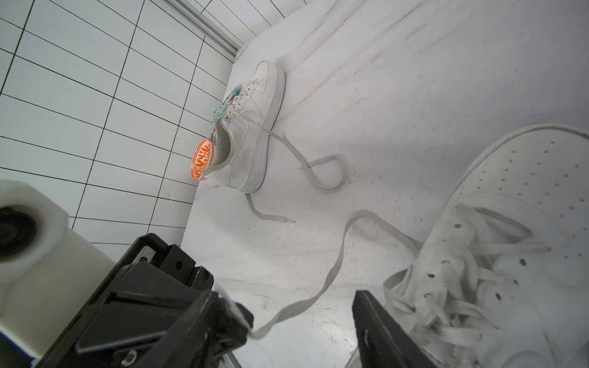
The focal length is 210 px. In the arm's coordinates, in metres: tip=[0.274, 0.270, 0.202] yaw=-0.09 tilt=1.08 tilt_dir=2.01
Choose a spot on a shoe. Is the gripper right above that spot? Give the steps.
Shoe: pixel (487, 300)
Spot straight below the gripper: (406, 289)
Error right in the image ~ 0.066 m
Error up in the image ~ -0.001 m
Image right, in the arm's axes = (cos(yaw), sin(yaw)) = (cos(-0.09), sin(-0.09)) = (0.996, -0.090)
Image up, in the arm's axes = (-sin(yaw), cos(yaw)) = (0.090, 0.996)
Move = error right * image right + error up * image up = 0.066 * (0.996, -0.090) + (-0.001) * (0.090, 0.996) = (0.066, -0.007) m
New position = tip + move = (0.274, 0.270) + (0.066, -0.007) = (0.340, 0.263) m
Distance to move = sqrt(0.066**2 + (-0.007)**2) = 0.066 m
Lined up (within 0.02 m)? 0.066 >= 0.02, so no
